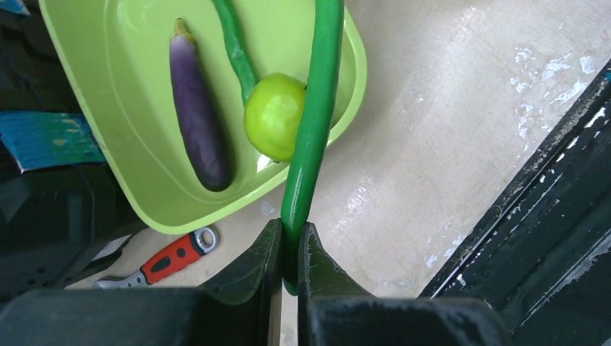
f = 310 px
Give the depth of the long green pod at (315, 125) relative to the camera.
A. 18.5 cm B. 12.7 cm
B. 12.7 cm
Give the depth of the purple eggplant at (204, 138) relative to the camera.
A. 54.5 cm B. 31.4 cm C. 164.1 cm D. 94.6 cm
B. 31.4 cm
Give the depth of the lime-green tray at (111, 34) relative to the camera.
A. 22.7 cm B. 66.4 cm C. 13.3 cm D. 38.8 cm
D. 38.8 cm
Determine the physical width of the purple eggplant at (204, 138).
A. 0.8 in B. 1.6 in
B. 1.6 in
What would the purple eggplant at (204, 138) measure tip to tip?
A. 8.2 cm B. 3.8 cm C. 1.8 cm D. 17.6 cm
D. 17.6 cm
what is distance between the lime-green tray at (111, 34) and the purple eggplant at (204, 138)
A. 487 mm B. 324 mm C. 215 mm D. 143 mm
C. 215 mm
